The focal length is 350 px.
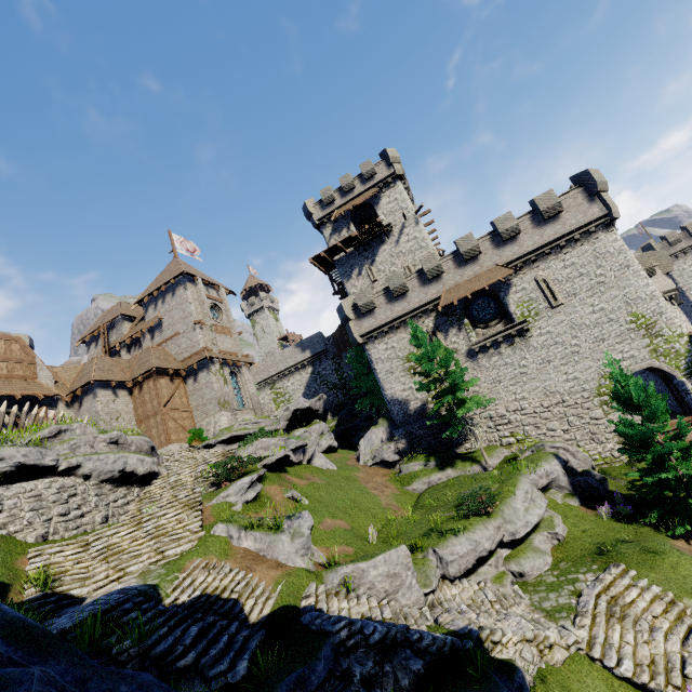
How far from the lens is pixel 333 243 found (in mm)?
38031

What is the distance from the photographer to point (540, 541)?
15.0m

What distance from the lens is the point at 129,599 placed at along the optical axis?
29.8 feet

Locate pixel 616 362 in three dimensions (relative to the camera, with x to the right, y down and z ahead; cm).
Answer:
(1250, 77, 1597)

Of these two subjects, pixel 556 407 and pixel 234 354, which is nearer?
pixel 556 407

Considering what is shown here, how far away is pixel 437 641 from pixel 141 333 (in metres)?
35.3

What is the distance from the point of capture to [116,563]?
464 inches

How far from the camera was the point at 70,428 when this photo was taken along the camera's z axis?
16.8 m

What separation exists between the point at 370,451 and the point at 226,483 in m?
13.4

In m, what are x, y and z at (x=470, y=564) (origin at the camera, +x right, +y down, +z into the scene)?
(4.82, 8.45, 13.35)

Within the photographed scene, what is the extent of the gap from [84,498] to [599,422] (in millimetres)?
28873

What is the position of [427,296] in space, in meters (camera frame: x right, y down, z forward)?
(6.48, -3.90, 27.45)

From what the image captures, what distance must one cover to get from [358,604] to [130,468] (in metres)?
13.6

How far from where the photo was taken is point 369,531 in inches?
602

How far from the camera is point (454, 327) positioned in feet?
87.8

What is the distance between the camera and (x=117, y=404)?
2811 cm

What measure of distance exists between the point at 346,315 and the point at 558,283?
15877mm

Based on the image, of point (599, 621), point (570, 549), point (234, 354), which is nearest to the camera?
point (599, 621)

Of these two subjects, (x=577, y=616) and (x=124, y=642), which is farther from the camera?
(x=577, y=616)

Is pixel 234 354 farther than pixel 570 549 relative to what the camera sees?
Yes

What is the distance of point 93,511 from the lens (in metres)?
15.6

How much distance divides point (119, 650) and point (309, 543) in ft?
21.4

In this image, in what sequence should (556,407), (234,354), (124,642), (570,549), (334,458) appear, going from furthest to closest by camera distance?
(234,354), (334,458), (556,407), (570,549), (124,642)
